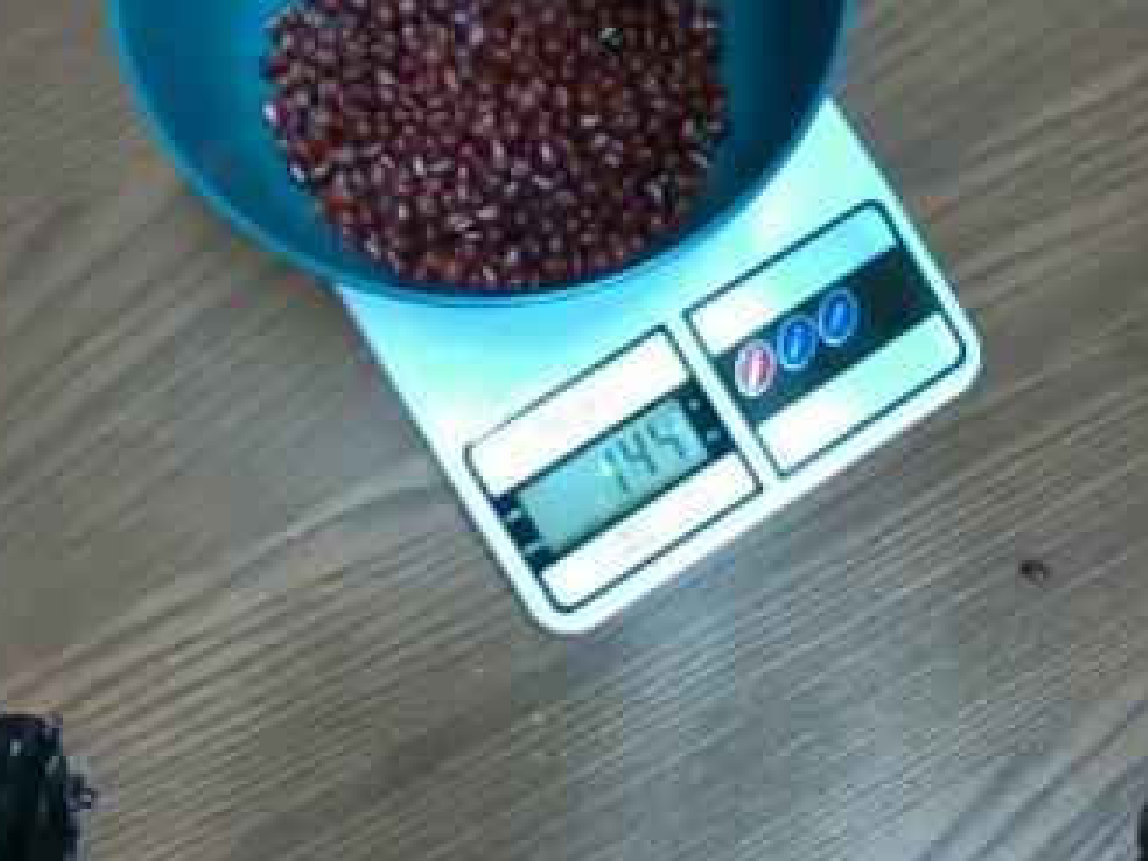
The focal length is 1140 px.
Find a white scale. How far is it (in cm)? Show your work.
Position in the image: (635, 411)
Opposite edges: (449, 471), (898, 206)
Span in the image = sqrt((898 - 449)^2 + (471 - 206)^2) = 521 px
Physical span ≈ 15.0 cm
Distance from the camera = focal length * physical span / span in the image = 1140 * 15.0 / 521 = 32.8 cm
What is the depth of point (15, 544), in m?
0.326
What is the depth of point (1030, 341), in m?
0.352
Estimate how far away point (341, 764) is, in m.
0.322
